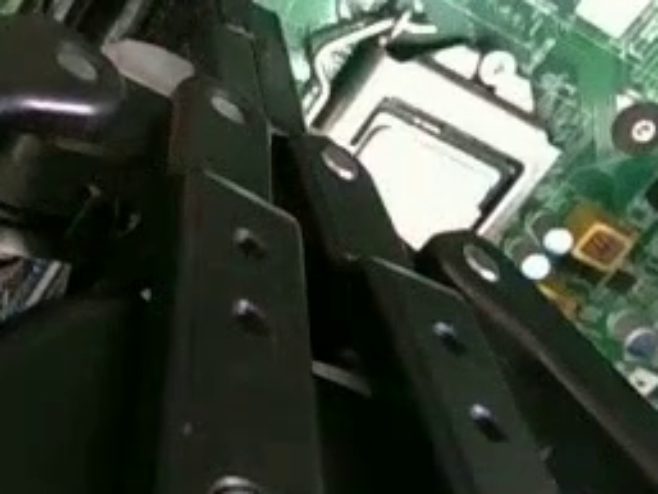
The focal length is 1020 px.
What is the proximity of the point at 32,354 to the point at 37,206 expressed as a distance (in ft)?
0.113

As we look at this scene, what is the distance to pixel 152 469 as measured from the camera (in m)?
0.069

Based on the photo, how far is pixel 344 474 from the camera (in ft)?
0.292

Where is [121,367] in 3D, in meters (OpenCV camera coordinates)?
(-0.017, 0.010, 0.084)

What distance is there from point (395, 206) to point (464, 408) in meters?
0.123

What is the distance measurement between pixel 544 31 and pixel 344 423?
130 mm

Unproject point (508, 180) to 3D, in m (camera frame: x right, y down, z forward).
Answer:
(0.036, -0.014, 0.217)

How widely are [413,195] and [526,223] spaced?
29 millimetres

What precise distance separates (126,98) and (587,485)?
65mm

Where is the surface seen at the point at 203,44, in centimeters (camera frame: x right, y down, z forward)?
(-1.8, -2.9, 14.5)

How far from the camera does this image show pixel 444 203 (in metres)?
0.216

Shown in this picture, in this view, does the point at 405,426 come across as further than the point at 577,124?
No

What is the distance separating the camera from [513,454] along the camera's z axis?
9.1cm

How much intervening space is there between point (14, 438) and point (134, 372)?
1.4cm

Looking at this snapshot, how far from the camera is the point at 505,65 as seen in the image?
0.203m

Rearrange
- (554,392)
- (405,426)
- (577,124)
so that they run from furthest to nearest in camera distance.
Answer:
1. (577,124)
2. (554,392)
3. (405,426)

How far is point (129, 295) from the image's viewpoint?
9.2 centimetres

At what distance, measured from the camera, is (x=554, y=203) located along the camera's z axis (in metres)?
0.227

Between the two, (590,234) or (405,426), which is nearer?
(405,426)

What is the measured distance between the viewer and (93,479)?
73mm

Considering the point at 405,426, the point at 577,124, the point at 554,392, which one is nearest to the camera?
the point at 405,426

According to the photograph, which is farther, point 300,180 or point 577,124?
point 577,124

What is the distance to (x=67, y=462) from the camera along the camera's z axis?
0.240 feet
